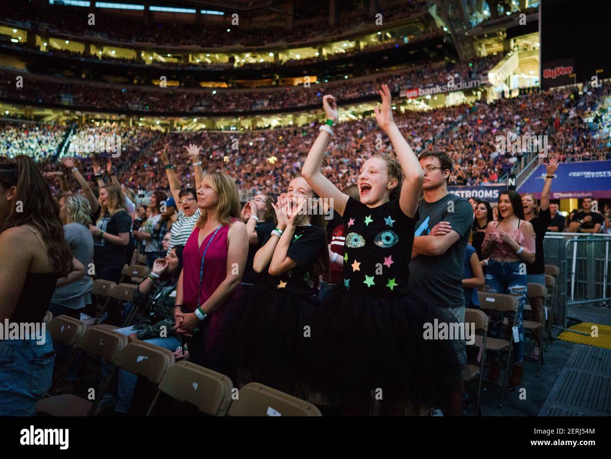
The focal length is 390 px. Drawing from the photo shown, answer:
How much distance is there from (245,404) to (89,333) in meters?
1.53

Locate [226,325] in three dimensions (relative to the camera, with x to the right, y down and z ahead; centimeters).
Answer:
(-50, 61, 247)

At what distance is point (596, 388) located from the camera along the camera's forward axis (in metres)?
3.61

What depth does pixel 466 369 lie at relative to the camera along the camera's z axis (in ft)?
8.48

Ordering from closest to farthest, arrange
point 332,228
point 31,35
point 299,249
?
point 299,249, point 332,228, point 31,35

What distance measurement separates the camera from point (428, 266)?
2.47m

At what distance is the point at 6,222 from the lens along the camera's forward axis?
1880 mm

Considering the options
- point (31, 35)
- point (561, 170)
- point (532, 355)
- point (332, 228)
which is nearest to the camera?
point (332, 228)

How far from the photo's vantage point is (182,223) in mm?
3512

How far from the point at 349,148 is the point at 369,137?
1.48 metres

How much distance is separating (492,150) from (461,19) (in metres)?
10.1

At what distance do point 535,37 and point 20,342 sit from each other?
1239 inches

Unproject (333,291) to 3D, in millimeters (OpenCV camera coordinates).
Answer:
(152, 331, 2077)

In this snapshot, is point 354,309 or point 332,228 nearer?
point 354,309

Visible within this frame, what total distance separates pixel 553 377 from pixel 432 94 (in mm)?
26394

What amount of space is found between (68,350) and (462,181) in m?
15.2

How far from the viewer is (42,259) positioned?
1856mm

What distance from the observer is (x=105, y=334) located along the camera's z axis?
260cm

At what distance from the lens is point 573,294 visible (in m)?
6.96

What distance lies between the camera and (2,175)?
6.46 feet

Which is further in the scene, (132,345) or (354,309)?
(132,345)

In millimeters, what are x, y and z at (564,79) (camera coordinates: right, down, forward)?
(10762, -6227, 16050)

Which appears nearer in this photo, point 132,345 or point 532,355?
point 132,345
